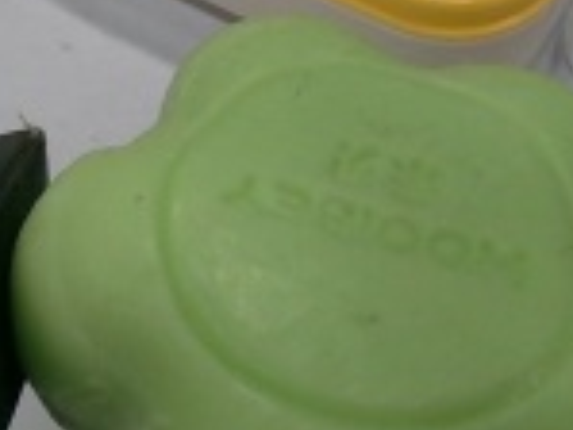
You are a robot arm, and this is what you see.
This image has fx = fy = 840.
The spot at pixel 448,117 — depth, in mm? approximately 68 mm
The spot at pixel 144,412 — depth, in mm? approximately 62 mm
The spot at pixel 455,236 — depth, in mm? approximately 64 mm
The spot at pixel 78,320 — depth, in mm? approximately 65 mm
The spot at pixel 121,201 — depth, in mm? approximately 66 mm
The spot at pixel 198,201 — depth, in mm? approximately 64 mm
